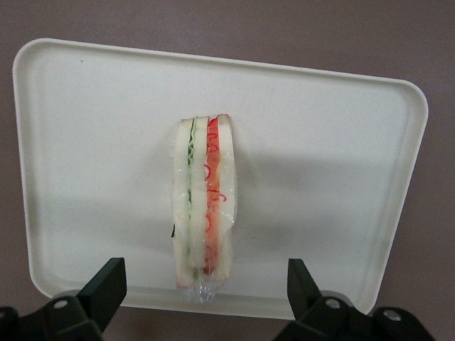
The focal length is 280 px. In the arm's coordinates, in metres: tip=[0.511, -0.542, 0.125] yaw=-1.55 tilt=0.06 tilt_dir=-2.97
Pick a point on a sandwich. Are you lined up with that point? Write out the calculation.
Sandwich: pixel (204, 220)
Going straight down, the gripper lands at: (212, 232)
Error right in the picture ≈ -0.006 m
Error up in the picture ≈ 0.009 m
Picture right, in the arm's axes = (cos(yaw), sin(yaw)) = (cos(-1.55), sin(-1.55)) = (0.021, -1.000)
Picture up, in the arm's axes = (-sin(yaw), cos(yaw)) = (1.000, 0.021)
Move = error right × picture right + error up × picture up = -0.006 × (0.021, -1.000) + 0.009 × (1.000, 0.021) = (0.009, 0.006) m
Target = tip + move = (0.511, -0.542) + (0.009, 0.006) = (0.520, -0.536) m
Length of the move = √(0.009² + 0.006²) = 0.011 m
Lined up (within 0.02 m)? 0.011 < 0.02, so yes
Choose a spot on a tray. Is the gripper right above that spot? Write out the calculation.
Tray: pixel (92, 142)
Going straight down, the gripper lands at: (212, 232)
Error right in the picture ≈ -0.118 m
Error up in the picture ≈ 0.059 m
Picture right, in the arm's axes = (cos(yaw), sin(yaw)) = (cos(-1.55), sin(-1.55)) = (0.021, -1.000)
Picture up, in the arm's axes = (-sin(yaw), cos(yaw)) = (1.000, 0.021)
Move = error right × picture right + error up × picture up = -0.118 × (0.021, -1.000) + 0.059 × (1.000, 0.021) = (0.057, 0.119) m
Target = tip + move = (0.511, -0.542) + (0.057, 0.119) = (0.568, -0.423) m
Length of the move = √(0.057² + 0.119²) = 0.132 m
Lined up (within 0.02 m)? 0.132 ≥ 0.02, so no
